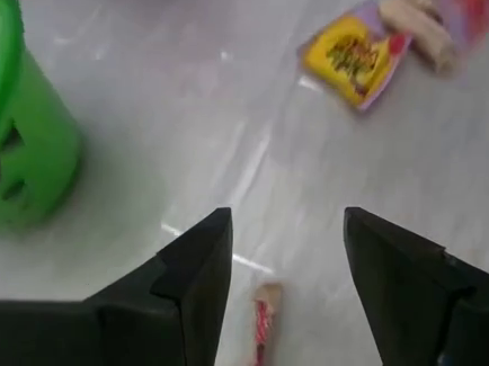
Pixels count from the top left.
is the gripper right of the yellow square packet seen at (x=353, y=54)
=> no
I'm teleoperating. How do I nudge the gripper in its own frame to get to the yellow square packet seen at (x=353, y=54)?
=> right: 68 mm, then up: 41 mm, then forward: 208 mm
